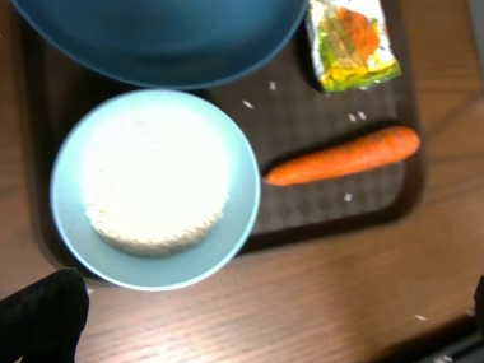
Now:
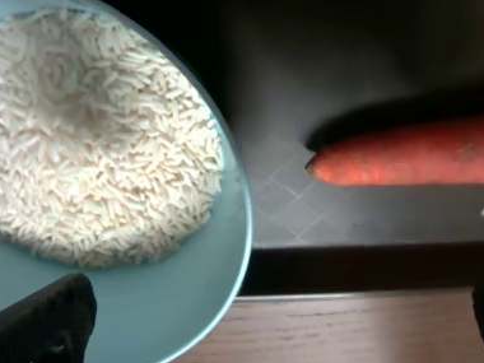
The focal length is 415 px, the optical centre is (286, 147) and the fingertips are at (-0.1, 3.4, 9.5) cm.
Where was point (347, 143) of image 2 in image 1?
[281, 164]
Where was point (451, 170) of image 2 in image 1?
[325, 167]
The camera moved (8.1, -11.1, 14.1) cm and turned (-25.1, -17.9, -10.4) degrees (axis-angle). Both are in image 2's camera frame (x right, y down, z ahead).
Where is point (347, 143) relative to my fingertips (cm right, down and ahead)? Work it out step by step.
Match in image 1: (281, 164)
Lens distortion: small
With the camera's turn undone = (281, 164) rotated by (25.1, 17.9, 10.4) degrees = (436, -20)
Parallax in y = -20 - 143 = -163 px
Pixels from centre = -20 - 147 = -167 px
Depth = (focal length * move down - pixels from centre * move ahead) / parallax = (415 * (-11.1) - (-167) * 14.1) / (-163) = (-4606.5 - (-2354.7)) / (-163) = -2251.8 / (-163) = 13.8 cm
Right of the camera = (x - centre x) * depth / focal length = (347 - 286) * 13.8 / 415 = 2.0 cm
Down from the camera = (y - centre y) * depth / focal length = (143 - 147) * 13.8 / 415 = -0.1 cm
From the fingertips = (right, down, depth) - fingertips = (2.0, -0.1, 13.8) - (-0.1, 3.4, 9.5) = (2.1, -3.5, 4.3) cm
Would the fingertips close on that exact spot? no
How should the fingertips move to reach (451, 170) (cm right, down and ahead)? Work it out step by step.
Match in image 1: (325, 167)
Lens distortion: small
With the camera's turn undone = (325, 167) rotated by (25.1, 17.9, 10.4) degrees = (488, -9)
Parallax in y = -9 - 170 = -179 px
Pixels from centre = -9 - 147 = -156 px
Depth = (focal length * move down - pixels from centre * move ahead) / parallax = (415 * (-11.1) - (-156) * 14.1) / (-179) = (-4606.5 - (-2199.6)) / (-179) = -2406.9 / (-179) = 13.4 cm
Right of the camera = (x - centre x) * depth / focal length = (451 - 286) * 13.4 / 415 = 5.3 cm
Down from the camera = (y - centre y) * depth / focal length = (170 - 147) * 13.4 / 415 = 0.7 cm
From the fingertips = (right, down, depth) - fingertips = (5.3, 0.7, 13.4) - (-0.1, 3.4, 9.5) = (5.4, -2.7, 3.9) cm
Would the fingertips close on that exact spot? no
